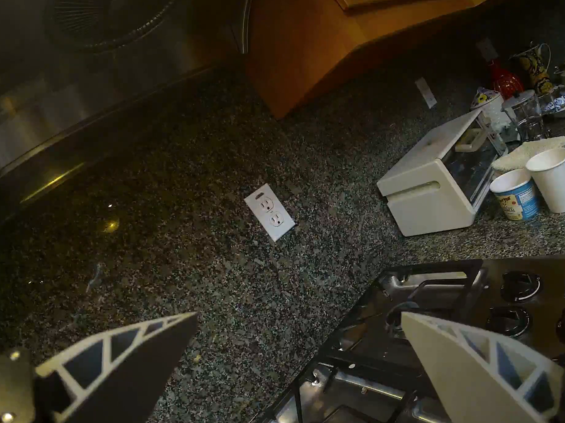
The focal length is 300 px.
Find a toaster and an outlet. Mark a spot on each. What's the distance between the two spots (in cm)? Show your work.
Toaster: pixel (436, 188), depth ≈ 68.7 cm
Outlet: pixel (264, 205), depth ≈ 64.2 cm
Gap in the image plane ≈ 40.1 cm
Depth gap = 68.7 − 64.2 = 4.5 cm
Total distance = √(gap in the image plane² + depth gap²) = √(40.1² + 4.5²) = 40.4 cm
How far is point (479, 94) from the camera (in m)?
1.14
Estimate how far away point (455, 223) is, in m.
0.71
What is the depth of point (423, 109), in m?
1.01
